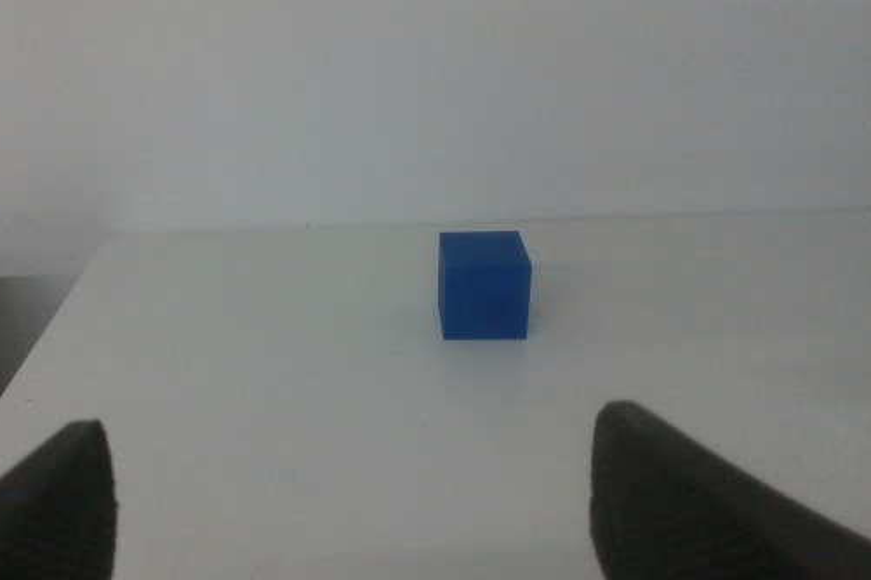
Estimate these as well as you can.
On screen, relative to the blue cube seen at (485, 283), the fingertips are lower.
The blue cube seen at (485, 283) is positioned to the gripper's right.
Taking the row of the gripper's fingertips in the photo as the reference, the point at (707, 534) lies below it.
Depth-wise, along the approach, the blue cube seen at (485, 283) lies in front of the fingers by 13 in.
